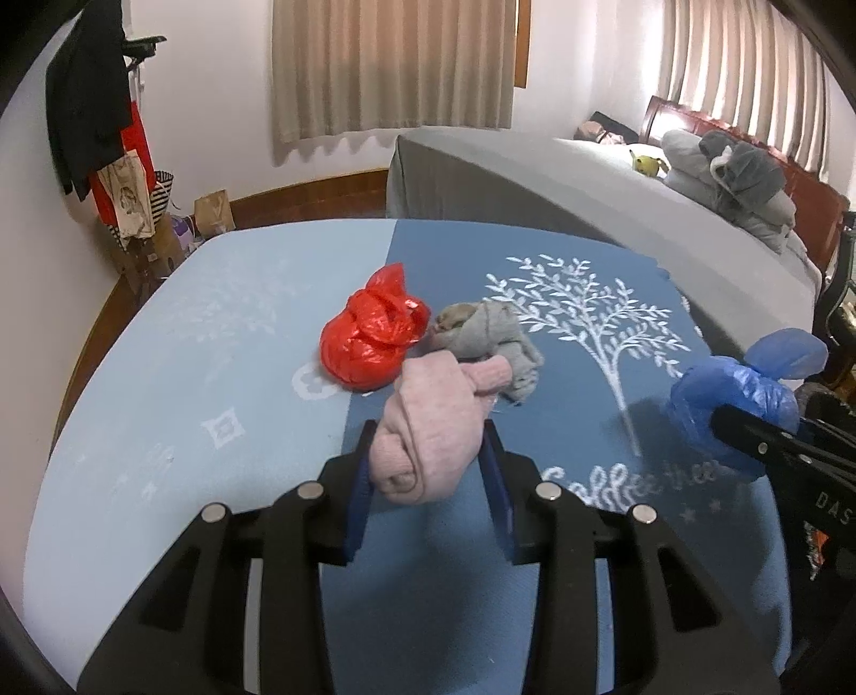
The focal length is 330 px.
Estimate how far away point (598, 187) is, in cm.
75.0
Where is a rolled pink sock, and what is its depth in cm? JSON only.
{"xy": [428, 427], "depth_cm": 9.5}
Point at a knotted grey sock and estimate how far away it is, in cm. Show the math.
Pixel: (493, 342)
Edge pixels: (439, 312), (540, 368)
Size in pixels = sqrt((540 - 439)^2 + (368 - 312)^2) = 115 px
True size: about 6.8 cm
Distance from the camera = focal length * true size / size in pixels = 330 * 6.8 / 115 = 19.5 cm
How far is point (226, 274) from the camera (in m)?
0.29
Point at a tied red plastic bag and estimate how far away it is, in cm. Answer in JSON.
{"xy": [369, 342], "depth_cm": 17.5}
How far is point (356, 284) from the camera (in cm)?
27.1
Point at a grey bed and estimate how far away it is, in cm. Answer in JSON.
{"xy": [614, 193], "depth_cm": 73.7}
